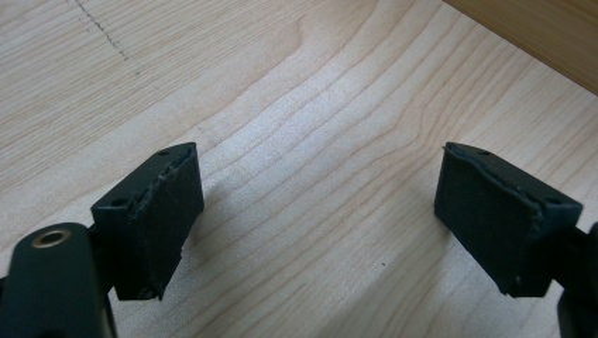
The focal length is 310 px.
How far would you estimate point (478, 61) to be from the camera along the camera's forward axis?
127 millimetres

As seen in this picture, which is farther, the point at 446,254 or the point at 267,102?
the point at 267,102

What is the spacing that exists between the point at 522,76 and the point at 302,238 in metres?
0.112

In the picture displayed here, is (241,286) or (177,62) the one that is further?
(177,62)

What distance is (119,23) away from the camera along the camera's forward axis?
0.438 feet

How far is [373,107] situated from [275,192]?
5.0cm

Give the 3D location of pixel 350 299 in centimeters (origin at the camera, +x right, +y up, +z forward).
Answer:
(1.5, -3.8, 8.8)

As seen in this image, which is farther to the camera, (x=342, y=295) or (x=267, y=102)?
(x=267, y=102)

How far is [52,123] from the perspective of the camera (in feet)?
0.364

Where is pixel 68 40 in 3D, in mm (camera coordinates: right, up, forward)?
(-97, 55, 129)

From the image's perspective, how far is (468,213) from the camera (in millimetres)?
78

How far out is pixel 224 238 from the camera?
9.5cm

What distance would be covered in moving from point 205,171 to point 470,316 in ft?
0.304

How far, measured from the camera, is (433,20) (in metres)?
0.137

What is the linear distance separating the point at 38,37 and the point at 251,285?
138mm

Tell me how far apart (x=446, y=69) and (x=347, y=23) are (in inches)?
1.85

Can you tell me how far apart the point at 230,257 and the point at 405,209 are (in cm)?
5.8

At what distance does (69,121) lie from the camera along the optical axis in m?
0.111

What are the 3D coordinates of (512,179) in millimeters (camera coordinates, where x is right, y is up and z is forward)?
(47, -2, 67)

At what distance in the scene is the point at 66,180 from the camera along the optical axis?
0.102 meters

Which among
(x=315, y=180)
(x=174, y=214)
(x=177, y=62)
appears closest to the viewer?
(x=174, y=214)

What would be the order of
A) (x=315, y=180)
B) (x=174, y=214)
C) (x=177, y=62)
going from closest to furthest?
(x=174, y=214) < (x=315, y=180) < (x=177, y=62)

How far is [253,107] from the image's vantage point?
116 mm
